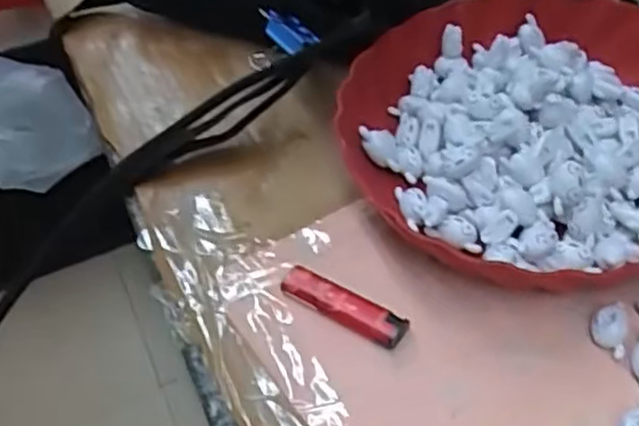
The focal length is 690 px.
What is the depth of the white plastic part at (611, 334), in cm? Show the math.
Edge pixels: (617, 302), (617, 359)
Actual size ~ 3.0 cm
Apparent size = 359 - 302 = 57 px
Depth = focal length * actual size / apparent size = 690 * 3.0 / 57 = 36.3 cm
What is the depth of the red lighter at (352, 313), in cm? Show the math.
Edge pixels: (284, 276), (403, 338)
Actual size ~ 7.4 cm
Apparent size = sqrt((403 - 284)**2 + (338 - 276)**2) = 134 px
Depth = focal length * actual size / apparent size = 690 * 7.4 / 134 = 38.1 cm
